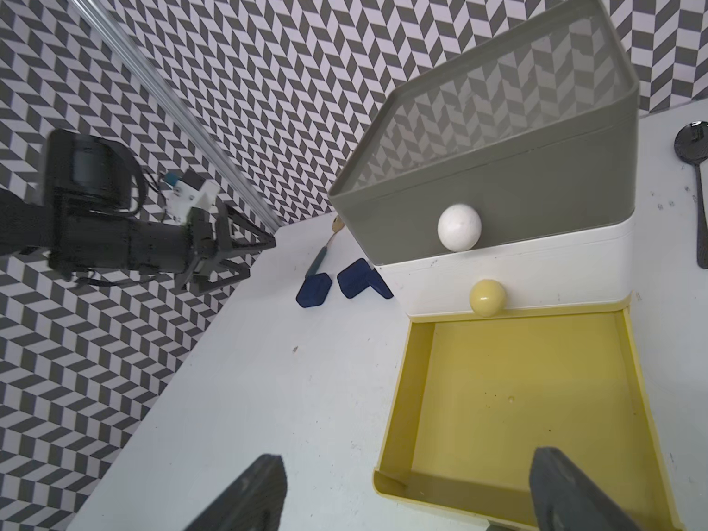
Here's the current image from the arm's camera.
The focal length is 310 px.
| viewer distance to the white knob at x=459, y=220 | 0.195 m |
| the white knob at x=459, y=220 - width | 0.027 m |
| the yellowish knob at x=486, y=293 width, estimated | 0.028 m |
| the yellowish knob at x=486, y=293 camera range | 0.240 m |
